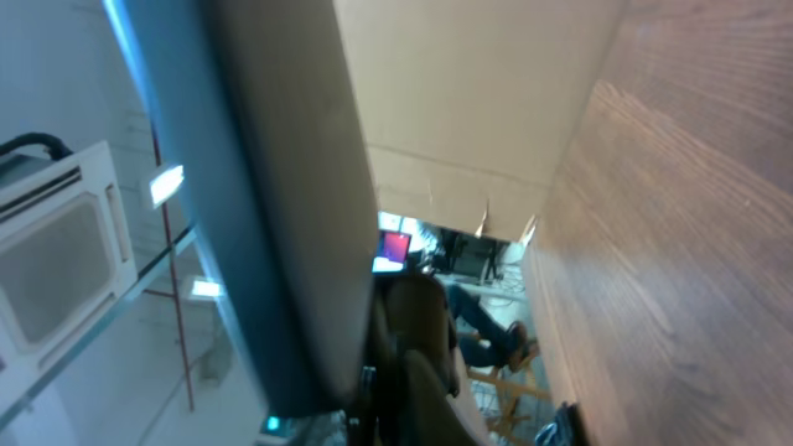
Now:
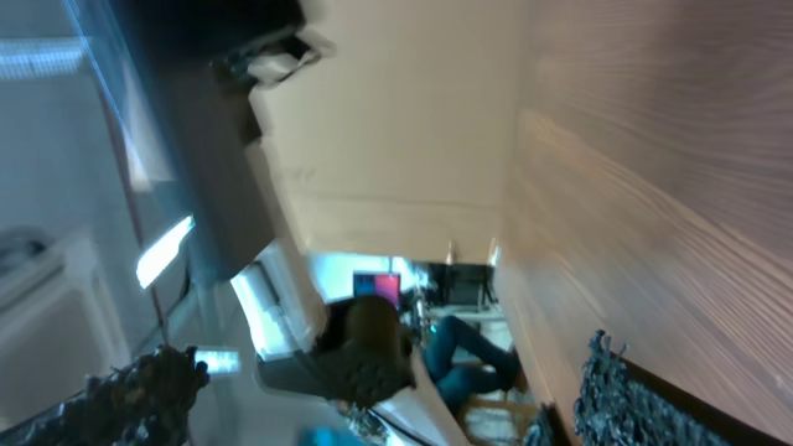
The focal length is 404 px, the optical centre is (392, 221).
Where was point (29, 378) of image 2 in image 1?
[39, 280]
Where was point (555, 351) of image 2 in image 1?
[592, 352]
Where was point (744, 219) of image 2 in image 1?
out of view
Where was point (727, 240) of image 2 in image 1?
out of view
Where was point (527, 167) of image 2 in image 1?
[589, 146]
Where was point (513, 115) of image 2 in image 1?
[582, 86]
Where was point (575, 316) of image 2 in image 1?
[627, 321]
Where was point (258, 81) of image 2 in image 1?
moved
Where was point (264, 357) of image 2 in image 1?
moved
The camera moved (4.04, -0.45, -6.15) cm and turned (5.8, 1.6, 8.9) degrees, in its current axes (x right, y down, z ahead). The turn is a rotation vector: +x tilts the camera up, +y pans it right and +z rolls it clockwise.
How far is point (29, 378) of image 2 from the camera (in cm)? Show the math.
Match in image 1: (39, 280)
Lens distortion: small
Without the rotation = (39, 280) rotated by (-5.8, -1.6, -8.9) degrees = (26, 383)
Shift in y = 383 - 378 = 5 px, too small to triangulate
Depth by eye ≈ 202.7 cm
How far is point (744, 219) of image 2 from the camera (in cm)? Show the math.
Match in image 1: out of view, so can't triangulate
Depth by eye ≈ 29.1 cm
